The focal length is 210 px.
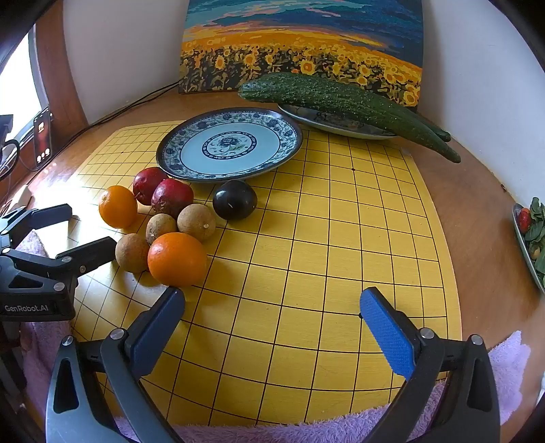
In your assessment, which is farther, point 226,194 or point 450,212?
point 450,212

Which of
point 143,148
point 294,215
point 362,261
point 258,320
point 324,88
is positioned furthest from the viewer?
point 143,148

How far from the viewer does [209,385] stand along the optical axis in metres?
0.084

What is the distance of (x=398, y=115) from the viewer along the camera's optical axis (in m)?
0.173

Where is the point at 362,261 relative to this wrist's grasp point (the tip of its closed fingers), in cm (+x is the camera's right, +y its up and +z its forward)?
(5.8, 1.5, 0.0)

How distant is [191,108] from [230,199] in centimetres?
27.5

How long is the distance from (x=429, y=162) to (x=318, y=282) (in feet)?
0.786

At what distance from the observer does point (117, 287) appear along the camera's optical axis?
113 mm

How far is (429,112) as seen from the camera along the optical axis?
32.5 cm

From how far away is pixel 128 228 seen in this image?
14.3cm

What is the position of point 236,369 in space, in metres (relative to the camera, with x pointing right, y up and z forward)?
(-0.019, -0.074, 0.091)

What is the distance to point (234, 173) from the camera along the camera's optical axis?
0.171 meters

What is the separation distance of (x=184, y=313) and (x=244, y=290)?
0.128 feet

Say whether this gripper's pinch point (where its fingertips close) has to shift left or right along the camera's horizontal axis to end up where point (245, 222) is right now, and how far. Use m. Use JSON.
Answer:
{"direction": "left", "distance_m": 0.021}

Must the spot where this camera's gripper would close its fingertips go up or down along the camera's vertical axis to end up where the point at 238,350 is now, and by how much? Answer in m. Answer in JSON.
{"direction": "down", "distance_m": 0.028}

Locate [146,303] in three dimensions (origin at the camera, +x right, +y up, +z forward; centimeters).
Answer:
(-8.1, -4.7, 10.9)

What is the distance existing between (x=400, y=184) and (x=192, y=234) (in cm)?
19.0

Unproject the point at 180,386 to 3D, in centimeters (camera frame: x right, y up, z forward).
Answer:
(-5.0, -8.6, 8.1)

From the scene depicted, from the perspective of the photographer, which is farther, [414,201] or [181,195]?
[414,201]

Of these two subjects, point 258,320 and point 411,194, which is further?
point 411,194

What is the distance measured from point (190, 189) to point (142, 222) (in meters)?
0.053

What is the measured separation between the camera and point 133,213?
13.8 cm

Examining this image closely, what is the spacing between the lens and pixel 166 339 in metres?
0.076

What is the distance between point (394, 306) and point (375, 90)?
0.364 metres

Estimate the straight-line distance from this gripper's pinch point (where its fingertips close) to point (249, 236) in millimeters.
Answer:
37

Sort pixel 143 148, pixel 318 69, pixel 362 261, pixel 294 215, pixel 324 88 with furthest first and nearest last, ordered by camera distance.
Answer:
pixel 318 69 → pixel 143 148 → pixel 324 88 → pixel 294 215 → pixel 362 261

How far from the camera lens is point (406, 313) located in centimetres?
10.6
